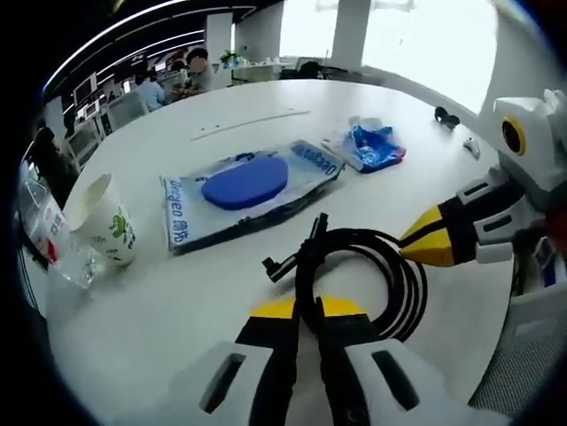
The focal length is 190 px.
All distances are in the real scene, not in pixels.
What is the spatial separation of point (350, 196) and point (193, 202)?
18.6 centimetres

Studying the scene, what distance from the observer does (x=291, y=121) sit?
0.373m

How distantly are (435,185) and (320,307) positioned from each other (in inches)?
11.96

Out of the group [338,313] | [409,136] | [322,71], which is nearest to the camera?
[338,313]

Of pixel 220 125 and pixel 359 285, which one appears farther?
pixel 220 125

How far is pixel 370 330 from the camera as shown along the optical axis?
67mm

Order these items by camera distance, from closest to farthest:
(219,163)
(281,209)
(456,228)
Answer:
(456,228)
(281,209)
(219,163)

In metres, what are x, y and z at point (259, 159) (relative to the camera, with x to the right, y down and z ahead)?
(-0.057, -0.081, 0.241)

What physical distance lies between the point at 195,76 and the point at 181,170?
2.088m

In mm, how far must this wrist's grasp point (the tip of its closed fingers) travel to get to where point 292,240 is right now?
60

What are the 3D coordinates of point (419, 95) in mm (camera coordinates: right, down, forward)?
(1376, -1440, 1508)

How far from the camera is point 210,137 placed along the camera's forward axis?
313 mm

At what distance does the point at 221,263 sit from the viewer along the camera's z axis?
0.507ft

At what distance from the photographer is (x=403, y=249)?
13.9cm

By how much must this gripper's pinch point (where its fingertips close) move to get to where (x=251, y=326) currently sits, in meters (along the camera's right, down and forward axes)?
(-0.021, -0.001, -0.050)

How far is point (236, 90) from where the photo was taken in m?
0.619

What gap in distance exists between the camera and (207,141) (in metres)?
0.302

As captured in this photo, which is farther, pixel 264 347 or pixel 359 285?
pixel 359 285

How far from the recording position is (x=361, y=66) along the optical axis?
6.146 ft

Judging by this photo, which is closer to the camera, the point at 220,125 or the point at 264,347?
the point at 264,347

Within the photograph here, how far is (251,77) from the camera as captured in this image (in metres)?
2.894

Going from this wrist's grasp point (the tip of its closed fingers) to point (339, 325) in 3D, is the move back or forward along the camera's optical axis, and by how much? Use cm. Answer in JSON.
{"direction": "back", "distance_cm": 5.0}

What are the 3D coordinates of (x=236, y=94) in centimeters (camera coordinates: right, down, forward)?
(-24.9, -47.2, 56.7)

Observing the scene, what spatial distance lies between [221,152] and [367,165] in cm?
23.0

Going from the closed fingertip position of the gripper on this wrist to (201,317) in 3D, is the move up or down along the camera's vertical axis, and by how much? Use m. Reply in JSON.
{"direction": "down", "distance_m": 0.028}

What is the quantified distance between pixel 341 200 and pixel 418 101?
1544mm

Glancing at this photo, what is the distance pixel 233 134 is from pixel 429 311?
401 millimetres
